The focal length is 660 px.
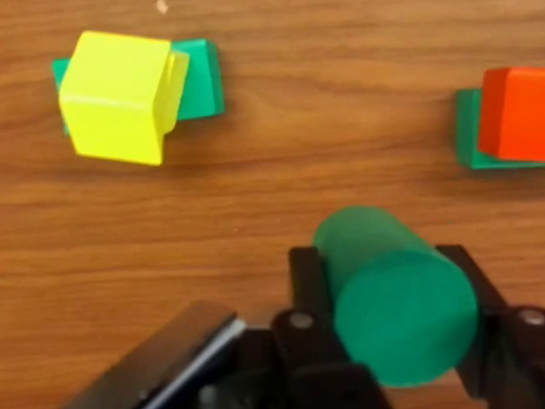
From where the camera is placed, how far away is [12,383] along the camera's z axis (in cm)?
31.2

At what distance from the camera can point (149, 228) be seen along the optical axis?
0.962 feet

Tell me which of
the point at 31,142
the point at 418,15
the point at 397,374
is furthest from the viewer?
the point at 31,142

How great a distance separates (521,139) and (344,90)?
3.35 inches

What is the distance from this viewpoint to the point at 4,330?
0.308 m

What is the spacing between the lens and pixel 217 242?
292 millimetres

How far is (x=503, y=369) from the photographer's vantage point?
4.80 inches

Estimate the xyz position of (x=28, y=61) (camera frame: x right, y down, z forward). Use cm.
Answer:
(-10.5, -6.2, 28.6)

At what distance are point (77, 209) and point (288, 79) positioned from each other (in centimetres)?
11.0

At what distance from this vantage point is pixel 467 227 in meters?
0.281

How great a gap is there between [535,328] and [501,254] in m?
0.166

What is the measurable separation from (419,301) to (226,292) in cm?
16.5

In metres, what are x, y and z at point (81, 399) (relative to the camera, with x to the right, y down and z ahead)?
(-0.030, 0.030, 0.102)

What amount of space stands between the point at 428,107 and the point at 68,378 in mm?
205

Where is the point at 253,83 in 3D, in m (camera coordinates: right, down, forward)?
(-0.008, -0.051, 0.279)

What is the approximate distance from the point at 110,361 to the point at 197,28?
0.513 ft

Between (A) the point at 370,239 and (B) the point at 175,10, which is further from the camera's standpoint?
(B) the point at 175,10

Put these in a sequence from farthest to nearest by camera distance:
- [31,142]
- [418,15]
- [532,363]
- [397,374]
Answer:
[31,142] → [418,15] → [397,374] → [532,363]

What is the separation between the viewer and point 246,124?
0.925 feet

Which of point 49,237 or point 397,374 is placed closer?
point 397,374

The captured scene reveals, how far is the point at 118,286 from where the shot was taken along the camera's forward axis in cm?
29.9

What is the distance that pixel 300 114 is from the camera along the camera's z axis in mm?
279

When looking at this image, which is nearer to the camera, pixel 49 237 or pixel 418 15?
pixel 418 15
